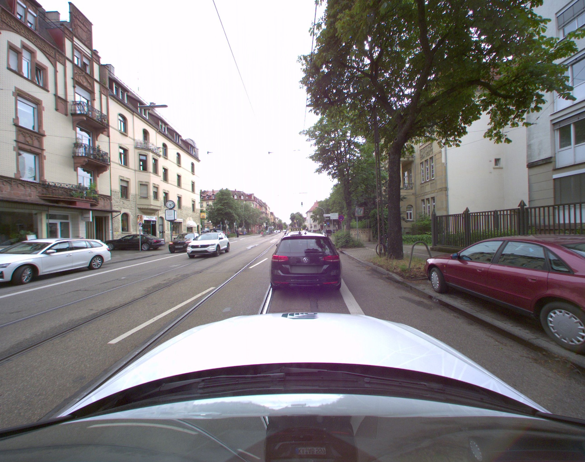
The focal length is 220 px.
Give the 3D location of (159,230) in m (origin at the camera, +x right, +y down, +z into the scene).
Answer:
(-18.63, 0.14, 29.84)

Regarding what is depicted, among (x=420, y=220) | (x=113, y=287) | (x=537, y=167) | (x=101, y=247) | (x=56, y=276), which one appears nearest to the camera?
(x=113, y=287)

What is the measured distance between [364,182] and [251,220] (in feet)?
205

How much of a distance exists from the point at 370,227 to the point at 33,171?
3050 centimetres

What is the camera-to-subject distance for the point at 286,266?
4840 mm

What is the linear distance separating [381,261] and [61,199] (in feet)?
73.9

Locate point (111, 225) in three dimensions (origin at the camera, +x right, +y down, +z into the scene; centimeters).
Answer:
(-1803, -39, 2129)

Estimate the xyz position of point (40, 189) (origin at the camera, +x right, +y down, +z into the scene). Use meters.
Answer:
(-18.10, -2.82, 15.45)

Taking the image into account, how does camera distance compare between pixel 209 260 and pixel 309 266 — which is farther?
pixel 209 260

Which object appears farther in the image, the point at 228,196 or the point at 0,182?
the point at 228,196

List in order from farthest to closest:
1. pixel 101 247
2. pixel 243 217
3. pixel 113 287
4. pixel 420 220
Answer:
pixel 243 217
pixel 420 220
pixel 101 247
pixel 113 287

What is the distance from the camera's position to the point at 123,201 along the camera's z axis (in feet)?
75.5

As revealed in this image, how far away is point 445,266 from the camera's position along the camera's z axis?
5.05 meters

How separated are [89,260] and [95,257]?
42 cm

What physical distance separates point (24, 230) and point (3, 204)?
678cm

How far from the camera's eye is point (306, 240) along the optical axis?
490cm

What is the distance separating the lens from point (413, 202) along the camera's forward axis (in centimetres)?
2498

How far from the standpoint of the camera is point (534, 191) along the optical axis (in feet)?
42.1

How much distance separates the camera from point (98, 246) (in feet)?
34.4

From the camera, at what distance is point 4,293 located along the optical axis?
6130mm

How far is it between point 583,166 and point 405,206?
14.4 metres

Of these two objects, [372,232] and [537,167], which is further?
[372,232]

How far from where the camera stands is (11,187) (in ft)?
45.4
